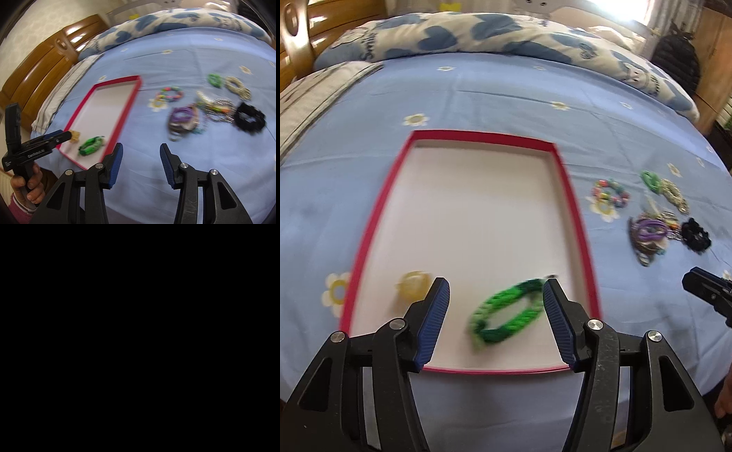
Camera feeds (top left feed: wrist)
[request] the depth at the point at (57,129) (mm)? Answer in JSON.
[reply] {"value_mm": 360}
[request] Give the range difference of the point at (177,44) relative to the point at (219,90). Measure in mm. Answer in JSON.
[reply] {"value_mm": 200}
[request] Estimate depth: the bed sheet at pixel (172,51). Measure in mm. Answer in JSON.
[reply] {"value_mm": 372}
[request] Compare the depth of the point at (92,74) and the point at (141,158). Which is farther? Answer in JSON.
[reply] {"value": "point at (92,74)"}
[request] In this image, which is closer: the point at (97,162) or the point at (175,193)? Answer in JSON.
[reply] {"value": "point at (175,193)"}
